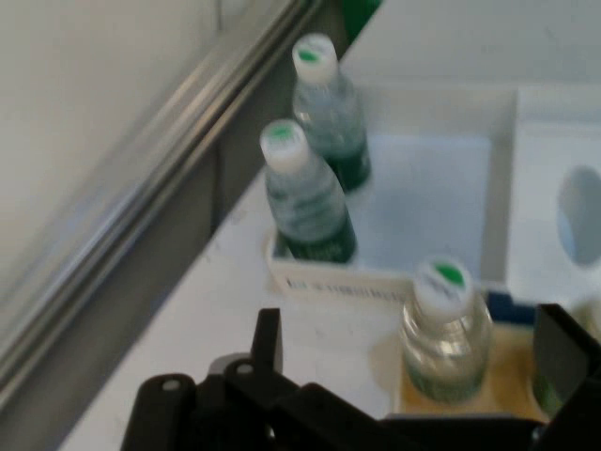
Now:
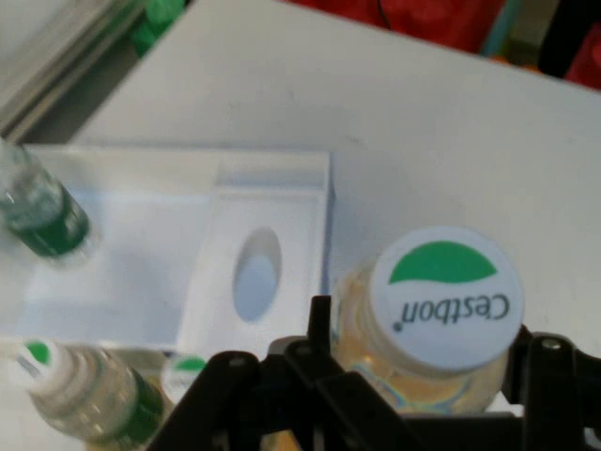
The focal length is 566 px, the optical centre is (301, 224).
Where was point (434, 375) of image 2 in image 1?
out of view
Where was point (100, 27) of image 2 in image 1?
out of view
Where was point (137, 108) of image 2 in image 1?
[392, 53]
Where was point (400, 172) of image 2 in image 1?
out of view
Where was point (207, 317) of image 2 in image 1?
[533, 253]
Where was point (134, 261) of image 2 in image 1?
[411, 202]
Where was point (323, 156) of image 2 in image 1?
out of view
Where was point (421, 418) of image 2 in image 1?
on the gripper
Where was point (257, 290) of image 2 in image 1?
[560, 234]
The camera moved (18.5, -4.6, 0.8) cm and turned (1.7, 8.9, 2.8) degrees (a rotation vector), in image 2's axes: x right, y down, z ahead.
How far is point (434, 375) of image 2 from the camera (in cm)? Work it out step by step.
In image 1: out of view, so can't triangulate
Estimated depth ≈ 13.6 cm
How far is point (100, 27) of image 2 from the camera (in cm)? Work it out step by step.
In image 1: out of view, so can't triangulate
Estimated depth ≈ 79.4 cm
